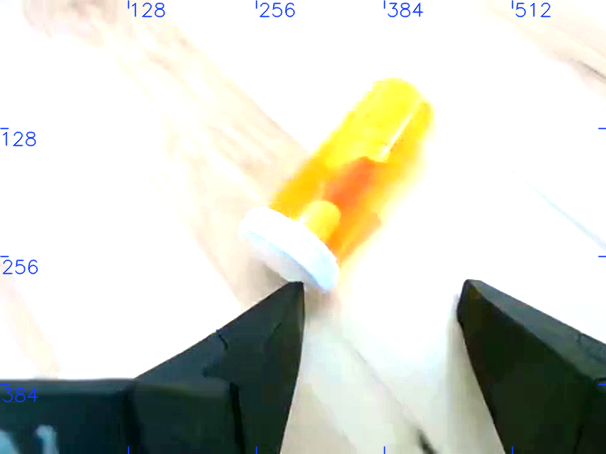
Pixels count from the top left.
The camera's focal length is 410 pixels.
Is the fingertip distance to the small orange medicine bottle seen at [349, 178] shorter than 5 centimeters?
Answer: Yes
